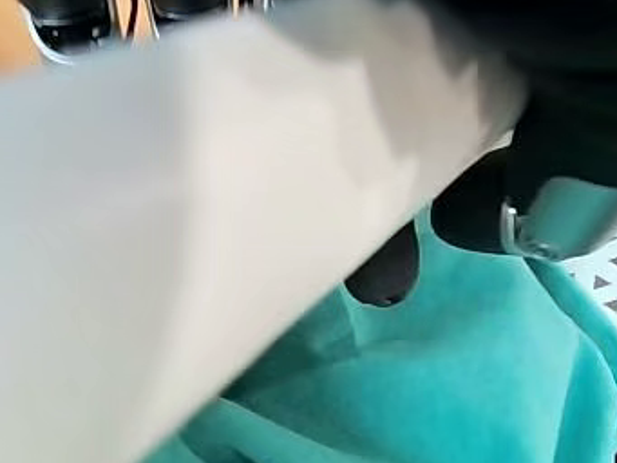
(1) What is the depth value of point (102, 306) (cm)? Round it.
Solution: About 5 centimetres.
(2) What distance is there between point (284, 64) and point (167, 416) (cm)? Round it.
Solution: Close to 4 centimetres.
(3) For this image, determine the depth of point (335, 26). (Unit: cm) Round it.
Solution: About 7 centimetres from the camera.
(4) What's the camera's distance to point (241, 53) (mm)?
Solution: Roughly 62 millimetres.
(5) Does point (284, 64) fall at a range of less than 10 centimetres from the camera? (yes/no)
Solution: Yes.
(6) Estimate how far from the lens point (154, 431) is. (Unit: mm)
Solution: Its depth is about 59 millimetres.
